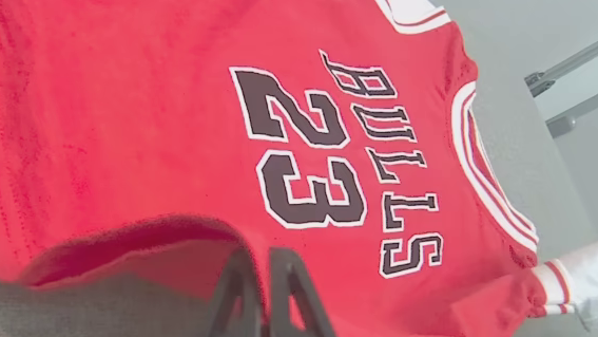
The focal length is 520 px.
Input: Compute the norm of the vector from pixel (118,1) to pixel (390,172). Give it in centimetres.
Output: 18.6 centimetres
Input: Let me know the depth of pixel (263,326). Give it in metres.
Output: 0.084 metres
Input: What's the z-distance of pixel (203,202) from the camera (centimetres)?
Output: 22.8 centimetres
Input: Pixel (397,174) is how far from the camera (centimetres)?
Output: 33.7 centimetres
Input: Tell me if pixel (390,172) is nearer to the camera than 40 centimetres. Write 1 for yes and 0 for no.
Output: 1
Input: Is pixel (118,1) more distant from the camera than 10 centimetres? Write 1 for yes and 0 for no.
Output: 1
